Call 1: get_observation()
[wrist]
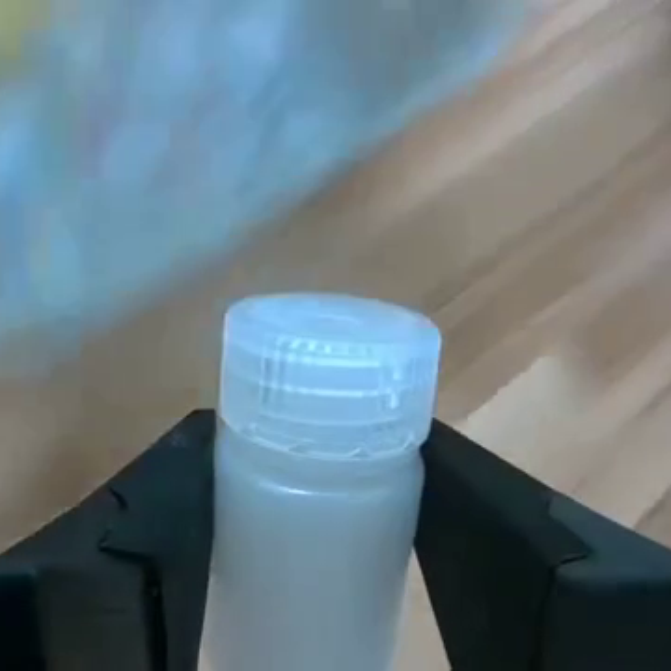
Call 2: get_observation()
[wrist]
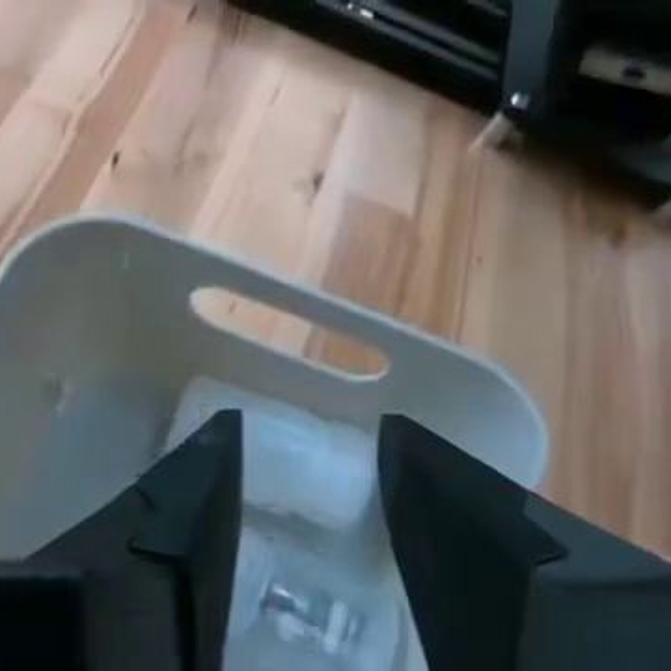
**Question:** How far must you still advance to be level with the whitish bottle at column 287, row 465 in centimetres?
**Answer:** 6.7 centimetres

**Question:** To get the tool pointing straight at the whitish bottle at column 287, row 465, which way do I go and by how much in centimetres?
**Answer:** Left by 0.3 centimetres, down by 4.5 centimetres

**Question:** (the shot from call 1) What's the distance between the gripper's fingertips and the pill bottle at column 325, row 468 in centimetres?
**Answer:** 2.7 centimetres

